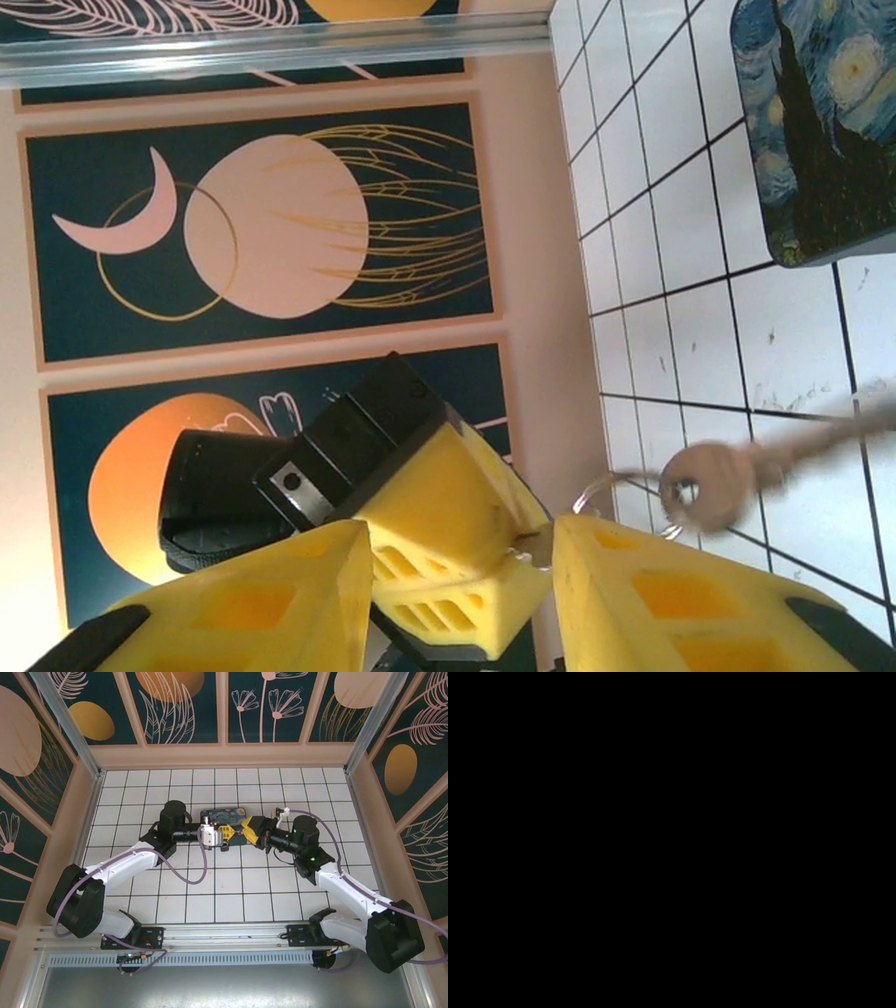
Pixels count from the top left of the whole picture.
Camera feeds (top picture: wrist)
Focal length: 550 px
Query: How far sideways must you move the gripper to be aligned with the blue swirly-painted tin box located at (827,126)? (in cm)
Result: right 14.1 cm
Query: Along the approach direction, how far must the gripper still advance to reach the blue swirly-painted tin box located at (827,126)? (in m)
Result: about 0.155 m
